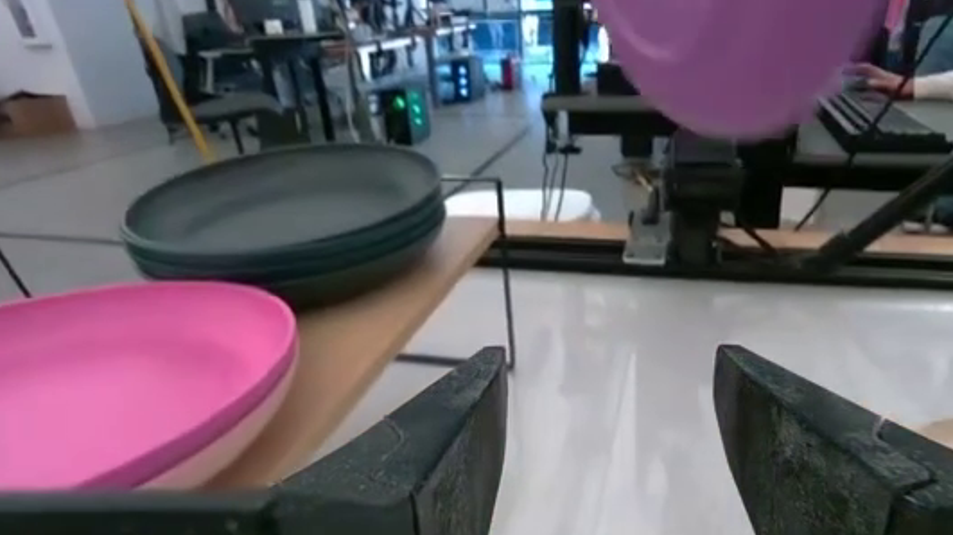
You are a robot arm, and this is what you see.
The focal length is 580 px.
(1) is the salmon pink plate near 130,370 more right than the gripper fingers
Return JSON.
Solution: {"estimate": false}
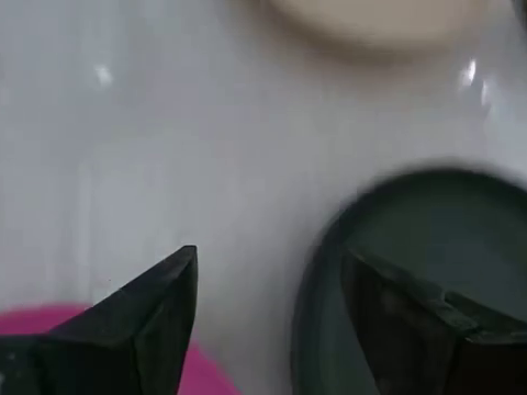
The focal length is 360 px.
(2) is the dark teal plate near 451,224 more right than the gripper fingers
Return JSON.
Solution: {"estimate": true}
